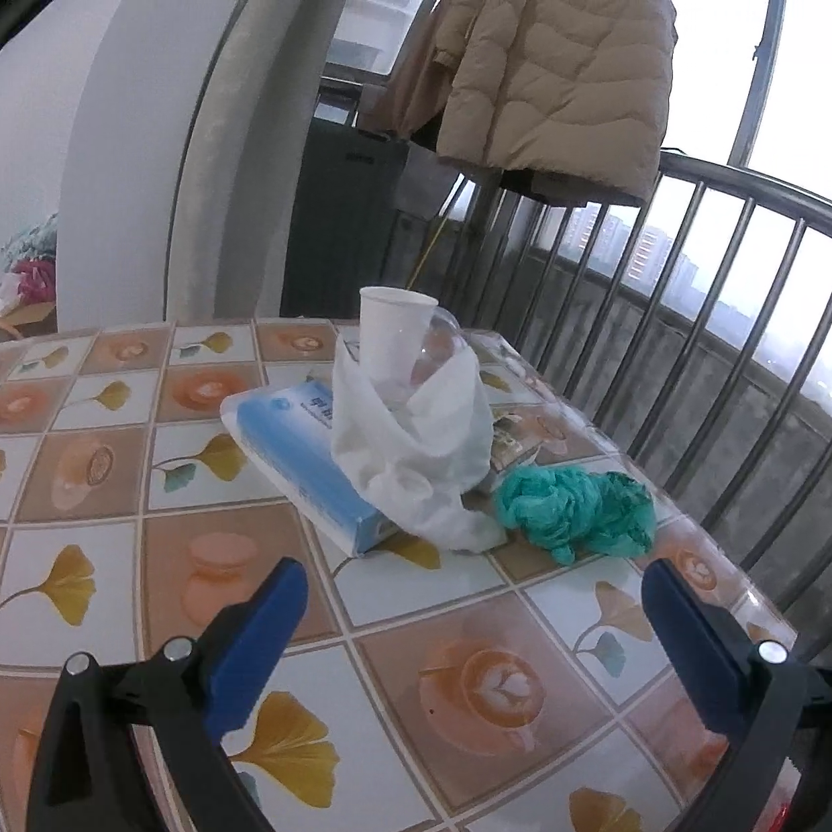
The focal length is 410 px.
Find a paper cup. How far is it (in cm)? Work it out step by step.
Pixel: (392, 333)
Endpoints: (359, 337), (424, 339)
Size in the image = √((424 − 359)² + (339 − 337)²) = 65 px
Physical size ≈ 6.2 cm
Depth = focal length × physical size / size in the image = 410 × 6.2 / 65 = 39.1 cm
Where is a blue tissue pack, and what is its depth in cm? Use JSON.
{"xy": [295, 456], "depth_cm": 23.9}
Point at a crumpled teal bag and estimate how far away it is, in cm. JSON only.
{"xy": [570, 513], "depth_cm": 25.2}
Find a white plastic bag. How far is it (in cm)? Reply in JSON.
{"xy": [417, 456], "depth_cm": 21.4}
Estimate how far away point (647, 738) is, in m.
0.182
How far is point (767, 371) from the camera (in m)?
0.798
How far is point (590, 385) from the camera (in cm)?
129.5
